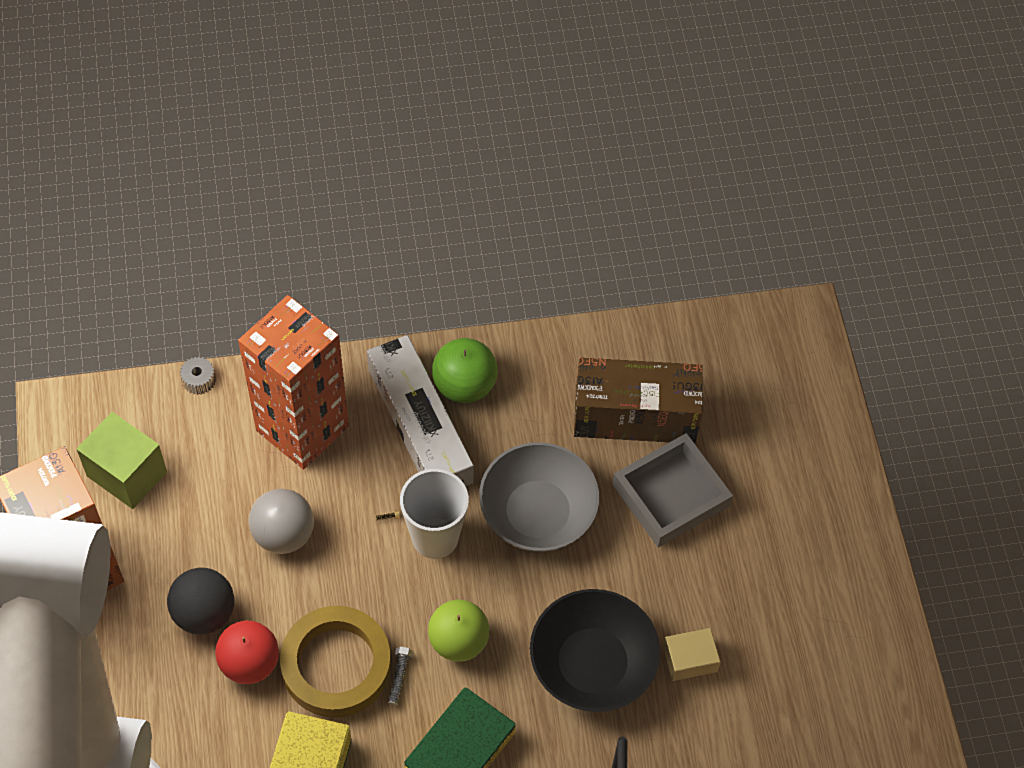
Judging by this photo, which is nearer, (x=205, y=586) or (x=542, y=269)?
(x=205, y=586)

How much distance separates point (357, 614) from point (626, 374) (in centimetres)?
37.7

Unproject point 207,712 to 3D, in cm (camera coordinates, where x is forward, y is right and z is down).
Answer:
(189.5, -30.1, 32.5)

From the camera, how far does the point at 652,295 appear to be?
285.0cm

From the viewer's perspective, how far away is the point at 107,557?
1494 millimetres

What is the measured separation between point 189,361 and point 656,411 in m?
0.51

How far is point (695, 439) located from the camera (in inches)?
80.44

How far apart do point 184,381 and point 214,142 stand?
993 mm

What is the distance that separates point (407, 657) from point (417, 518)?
0.15 m

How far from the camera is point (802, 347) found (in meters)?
2.12

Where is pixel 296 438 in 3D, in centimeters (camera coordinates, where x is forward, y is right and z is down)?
(196.8, -22.1, 5.6)

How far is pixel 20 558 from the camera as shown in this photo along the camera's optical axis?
1426 millimetres

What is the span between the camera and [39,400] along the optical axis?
81.11 inches

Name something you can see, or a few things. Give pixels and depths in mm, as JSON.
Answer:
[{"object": "tray", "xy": [672, 490], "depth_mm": 2022}]

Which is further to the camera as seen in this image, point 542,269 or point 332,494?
point 542,269

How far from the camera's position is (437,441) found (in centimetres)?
199.9

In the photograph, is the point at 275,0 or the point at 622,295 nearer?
the point at 622,295

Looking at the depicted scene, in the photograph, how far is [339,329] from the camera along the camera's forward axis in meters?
2.81
